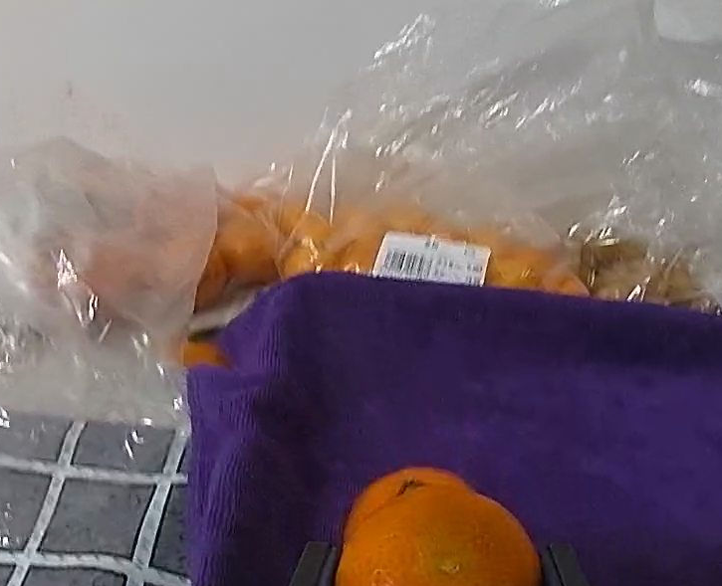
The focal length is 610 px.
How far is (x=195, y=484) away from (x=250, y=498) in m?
0.027

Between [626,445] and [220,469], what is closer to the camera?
[220,469]

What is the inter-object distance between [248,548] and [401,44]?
0.294 meters

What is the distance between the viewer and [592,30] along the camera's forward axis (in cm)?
33.6

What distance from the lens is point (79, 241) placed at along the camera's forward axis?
263mm

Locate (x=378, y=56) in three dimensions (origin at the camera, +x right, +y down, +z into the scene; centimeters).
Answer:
(0.7, -14.2, 34.7)

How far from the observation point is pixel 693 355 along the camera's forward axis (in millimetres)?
264

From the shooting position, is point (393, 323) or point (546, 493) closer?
point (546, 493)

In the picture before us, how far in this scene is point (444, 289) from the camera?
270 millimetres

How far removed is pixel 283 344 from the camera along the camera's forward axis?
0.227 metres

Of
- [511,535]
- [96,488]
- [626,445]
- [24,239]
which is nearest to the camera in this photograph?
[511,535]

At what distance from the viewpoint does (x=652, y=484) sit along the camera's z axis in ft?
0.678

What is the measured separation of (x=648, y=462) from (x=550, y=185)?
0.186 m

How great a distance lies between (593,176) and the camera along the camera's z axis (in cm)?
34.8

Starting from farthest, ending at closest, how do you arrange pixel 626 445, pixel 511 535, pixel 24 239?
pixel 24 239, pixel 626 445, pixel 511 535

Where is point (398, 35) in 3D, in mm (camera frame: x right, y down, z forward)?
(19, -157, 348)

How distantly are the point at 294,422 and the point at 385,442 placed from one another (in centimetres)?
4.0

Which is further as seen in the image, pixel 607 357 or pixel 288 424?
pixel 607 357

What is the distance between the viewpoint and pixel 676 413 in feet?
0.812

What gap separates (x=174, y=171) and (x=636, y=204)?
0.279 meters

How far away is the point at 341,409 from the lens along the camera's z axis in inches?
9.10

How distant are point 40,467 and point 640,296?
0.295m

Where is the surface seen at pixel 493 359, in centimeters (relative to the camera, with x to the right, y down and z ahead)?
(5.8, 2.9, 26.4)
